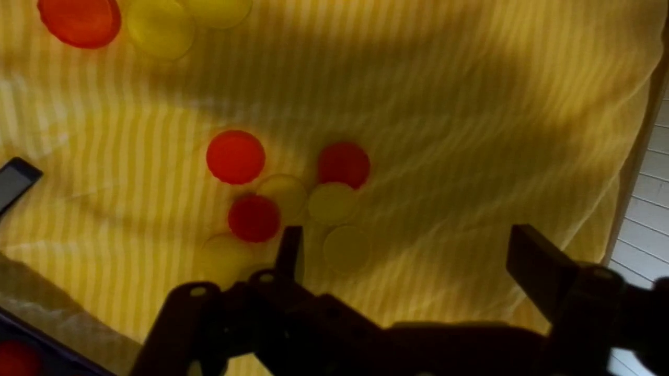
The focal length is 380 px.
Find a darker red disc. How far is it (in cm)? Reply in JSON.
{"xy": [345, 166], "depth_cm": 22.4}
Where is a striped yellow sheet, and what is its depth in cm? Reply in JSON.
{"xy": [484, 90], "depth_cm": 22.2}
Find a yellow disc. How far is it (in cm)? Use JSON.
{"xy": [159, 21], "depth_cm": 18.6}
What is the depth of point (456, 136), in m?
0.228
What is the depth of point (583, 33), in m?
0.221
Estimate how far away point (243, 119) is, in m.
0.209
